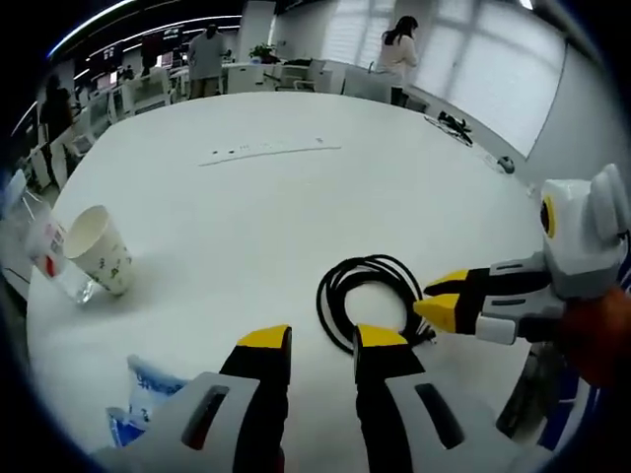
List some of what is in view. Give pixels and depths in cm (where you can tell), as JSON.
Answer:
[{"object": "coiled black cable", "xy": [370, 297]}, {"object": "white table", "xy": [295, 198], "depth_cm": 28.9}]

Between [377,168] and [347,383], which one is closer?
[347,383]

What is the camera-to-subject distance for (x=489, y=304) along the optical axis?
0.343 ft

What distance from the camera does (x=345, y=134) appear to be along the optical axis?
0.498 meters

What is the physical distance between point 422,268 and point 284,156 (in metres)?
0.299

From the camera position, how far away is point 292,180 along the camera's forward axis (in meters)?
0.317

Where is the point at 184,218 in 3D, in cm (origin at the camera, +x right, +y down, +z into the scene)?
(-17.8, -2.2, 22.7)

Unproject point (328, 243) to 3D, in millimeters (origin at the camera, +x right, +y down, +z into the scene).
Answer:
(7, 10, 248)

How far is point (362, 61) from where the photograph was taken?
2.543m

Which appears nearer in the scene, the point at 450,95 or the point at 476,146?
the point at 476,146

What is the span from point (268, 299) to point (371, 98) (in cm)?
175.7

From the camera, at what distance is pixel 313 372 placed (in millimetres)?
151

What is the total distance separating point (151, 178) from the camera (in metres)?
0.260

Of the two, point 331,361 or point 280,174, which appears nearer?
point 331,361

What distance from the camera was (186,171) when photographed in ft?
0.941

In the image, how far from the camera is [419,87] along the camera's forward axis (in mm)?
1996

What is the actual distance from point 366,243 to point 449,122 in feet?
5.181

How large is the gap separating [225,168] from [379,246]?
10.69 inches
